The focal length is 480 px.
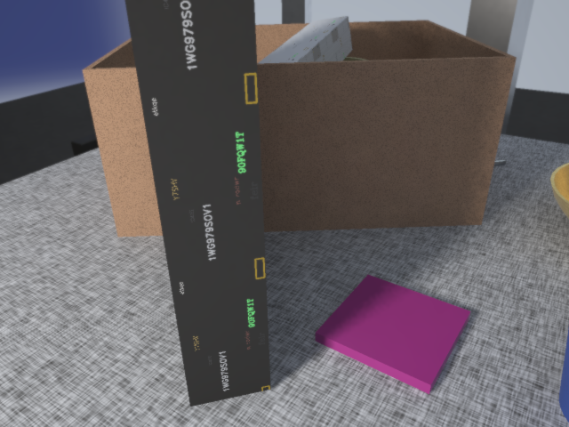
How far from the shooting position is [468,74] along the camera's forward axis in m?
0.43

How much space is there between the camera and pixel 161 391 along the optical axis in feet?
1.05

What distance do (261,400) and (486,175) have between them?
1.035 ft

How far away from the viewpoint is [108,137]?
0.45 m

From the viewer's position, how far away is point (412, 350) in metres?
0.34

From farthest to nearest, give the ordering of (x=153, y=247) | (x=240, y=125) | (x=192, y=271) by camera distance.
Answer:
(x=153, y=247) > (x=192, y=271) > (x=240, y=125)

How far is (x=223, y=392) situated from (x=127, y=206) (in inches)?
9.48

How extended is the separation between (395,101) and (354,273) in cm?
16.1

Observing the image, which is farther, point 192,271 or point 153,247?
point 153,247

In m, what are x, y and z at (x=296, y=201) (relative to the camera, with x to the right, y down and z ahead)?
(0.012, -0.012, 0.485)

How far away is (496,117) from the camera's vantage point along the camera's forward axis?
17.77 inches

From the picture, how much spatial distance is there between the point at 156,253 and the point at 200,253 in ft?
0.74

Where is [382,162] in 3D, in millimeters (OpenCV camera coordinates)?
(95, -50, 468)

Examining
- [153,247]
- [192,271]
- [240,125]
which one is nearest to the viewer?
[240,125]

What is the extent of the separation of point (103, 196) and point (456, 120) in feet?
1.34

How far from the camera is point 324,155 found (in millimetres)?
462

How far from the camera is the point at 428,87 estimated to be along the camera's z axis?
435mm

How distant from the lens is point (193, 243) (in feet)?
0.83

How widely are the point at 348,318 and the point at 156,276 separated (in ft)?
0.59

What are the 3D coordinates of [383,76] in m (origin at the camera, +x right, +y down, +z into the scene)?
(0.088, -0.122, 0.428)

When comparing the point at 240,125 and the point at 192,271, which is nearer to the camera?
the point at 240,125

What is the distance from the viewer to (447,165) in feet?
1.55
